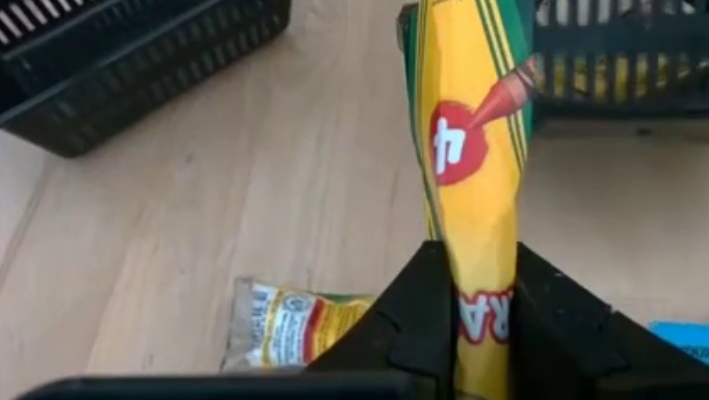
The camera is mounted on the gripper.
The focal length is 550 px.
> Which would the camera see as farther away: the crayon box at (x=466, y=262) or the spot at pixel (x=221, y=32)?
The spot at pixel (x=221, y=32)
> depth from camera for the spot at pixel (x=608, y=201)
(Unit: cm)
24.0 cm
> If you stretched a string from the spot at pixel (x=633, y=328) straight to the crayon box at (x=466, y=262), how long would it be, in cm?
2.6 cm
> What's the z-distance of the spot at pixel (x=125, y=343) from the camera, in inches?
9.2 in
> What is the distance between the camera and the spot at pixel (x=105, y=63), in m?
0.231 m
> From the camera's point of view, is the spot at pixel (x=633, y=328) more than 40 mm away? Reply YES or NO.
YES
